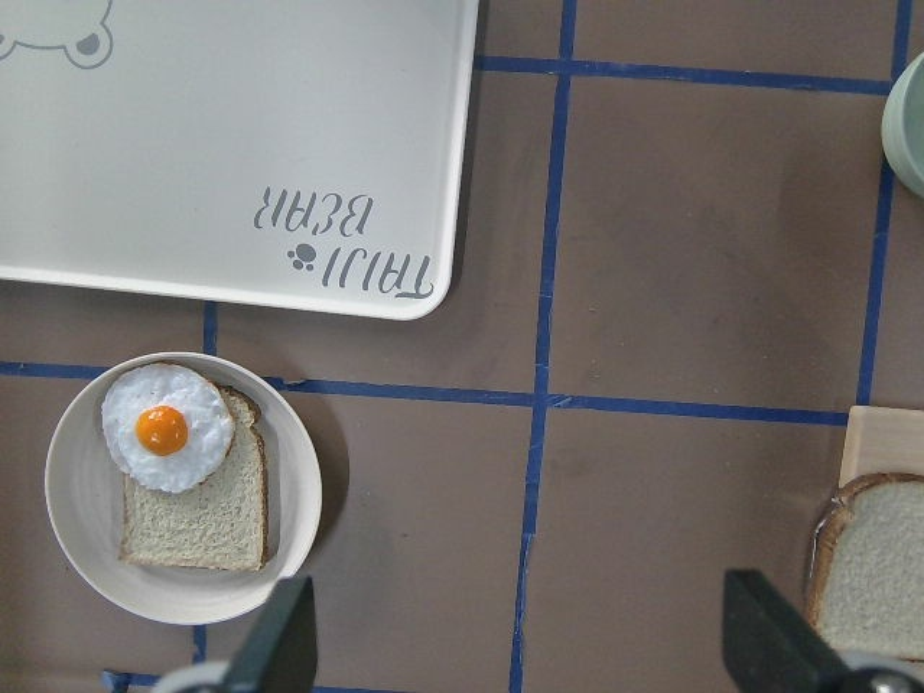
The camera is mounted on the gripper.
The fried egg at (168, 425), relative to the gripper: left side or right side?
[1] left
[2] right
1

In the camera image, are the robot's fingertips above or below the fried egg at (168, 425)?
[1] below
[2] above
1

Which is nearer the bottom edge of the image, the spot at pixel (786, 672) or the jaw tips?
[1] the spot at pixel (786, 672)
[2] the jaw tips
1

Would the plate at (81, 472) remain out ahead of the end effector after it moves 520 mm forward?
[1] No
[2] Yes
1

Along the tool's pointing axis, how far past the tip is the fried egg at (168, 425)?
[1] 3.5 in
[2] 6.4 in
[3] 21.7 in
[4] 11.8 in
4

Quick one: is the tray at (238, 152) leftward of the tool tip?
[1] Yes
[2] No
1

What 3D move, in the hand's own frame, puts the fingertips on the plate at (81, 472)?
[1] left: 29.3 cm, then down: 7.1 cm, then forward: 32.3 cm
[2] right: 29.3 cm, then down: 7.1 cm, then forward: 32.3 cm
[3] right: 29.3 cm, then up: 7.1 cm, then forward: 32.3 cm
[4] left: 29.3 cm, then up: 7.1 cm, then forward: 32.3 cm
1

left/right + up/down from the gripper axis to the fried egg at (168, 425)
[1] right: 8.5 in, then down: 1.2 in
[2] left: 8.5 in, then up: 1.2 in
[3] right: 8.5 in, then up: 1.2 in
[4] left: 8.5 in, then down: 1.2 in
4

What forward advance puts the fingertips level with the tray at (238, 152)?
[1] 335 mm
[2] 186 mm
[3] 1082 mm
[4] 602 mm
1

